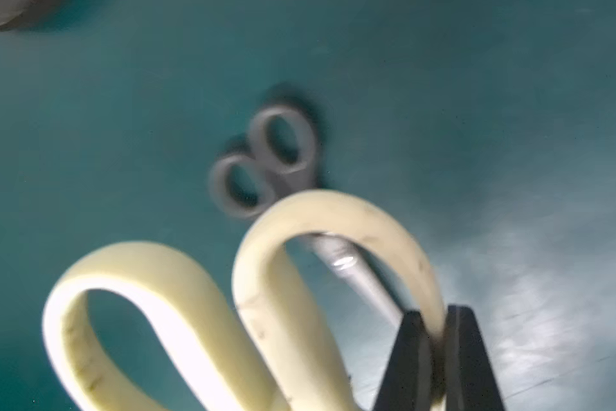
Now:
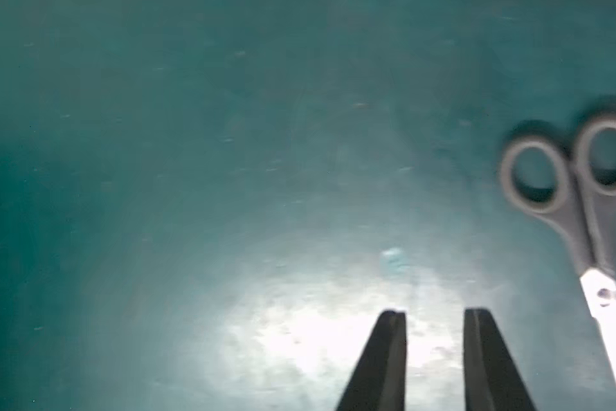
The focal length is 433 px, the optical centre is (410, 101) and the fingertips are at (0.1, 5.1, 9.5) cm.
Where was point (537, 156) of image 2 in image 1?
[237, 168]
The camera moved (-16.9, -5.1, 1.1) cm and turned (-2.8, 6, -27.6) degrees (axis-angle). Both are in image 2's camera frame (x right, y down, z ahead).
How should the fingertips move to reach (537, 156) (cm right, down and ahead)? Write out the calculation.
In image 1: (237, 168)
Lens distortion: small
Corrected for the turn = (237, 168) rotated by (2.8, -6, 27.6) degrees = (177, 47)
Shift in x = 177 − 537 = -360 px
Pixels from centre = 177 − 410 = -233 px
Depth = (focal length × move right − pixels from centre × move ahead) / shift = (433 × (-16.9) − (-233) × 1.1) / (-360) = (-7317.7 − (-256.3)) / (-360) = -7061.4 / (-360) = 19.6 cm
Right of the camera ≈ 5.7 cm
Down from the camera ≈ 2.3 cm
From the fingertips = (right, down, depth) − fingertips = (5.7, 2.3, 19.6) − (0.1, 5.1, 9.5) = (5.6, -2.8, 10.1) cm
Between the fingers? no
